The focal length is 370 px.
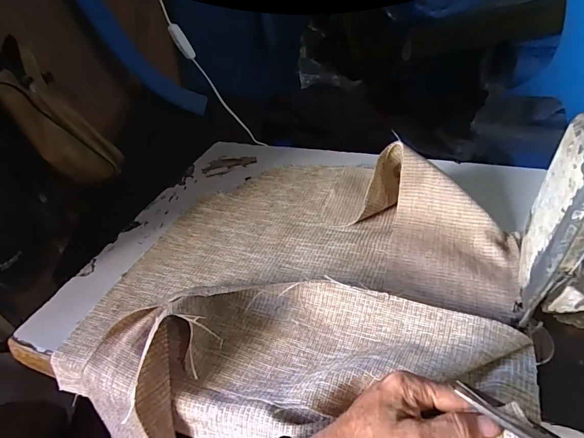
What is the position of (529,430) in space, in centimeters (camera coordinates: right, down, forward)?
(17.1, 15.2, 26.7)

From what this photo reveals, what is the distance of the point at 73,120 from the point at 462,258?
0.629m

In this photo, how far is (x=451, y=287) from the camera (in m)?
0.451

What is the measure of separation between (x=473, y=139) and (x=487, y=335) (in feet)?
5.967

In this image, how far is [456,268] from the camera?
0.468 m

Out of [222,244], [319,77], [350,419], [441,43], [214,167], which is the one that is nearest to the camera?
[350,419]

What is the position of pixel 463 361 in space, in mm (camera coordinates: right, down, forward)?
(166, 138, 359)

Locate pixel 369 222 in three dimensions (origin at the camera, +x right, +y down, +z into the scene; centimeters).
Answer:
(11.8, 0.5, 56.4)

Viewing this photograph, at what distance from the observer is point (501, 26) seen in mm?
1582

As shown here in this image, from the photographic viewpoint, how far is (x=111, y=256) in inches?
22.91

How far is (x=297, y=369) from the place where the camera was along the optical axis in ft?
1.271

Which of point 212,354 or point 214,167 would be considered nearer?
point 212,354

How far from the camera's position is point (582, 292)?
296 millimetres

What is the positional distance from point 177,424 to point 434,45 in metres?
2.148

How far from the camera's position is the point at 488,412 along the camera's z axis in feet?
0.890

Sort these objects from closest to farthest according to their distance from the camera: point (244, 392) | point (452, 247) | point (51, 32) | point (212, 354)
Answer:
point (244, 392) < point (212, 354) < point (452, 247) < point (51, 32)

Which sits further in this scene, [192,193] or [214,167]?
[214,167]

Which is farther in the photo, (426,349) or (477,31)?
(477,31)

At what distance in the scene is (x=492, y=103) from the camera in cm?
176.3

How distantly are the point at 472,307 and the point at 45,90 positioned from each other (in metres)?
0.670

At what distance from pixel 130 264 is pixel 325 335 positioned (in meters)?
0.327

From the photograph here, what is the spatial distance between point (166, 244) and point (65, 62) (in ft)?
2.072

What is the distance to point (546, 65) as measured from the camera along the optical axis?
1.388 metres
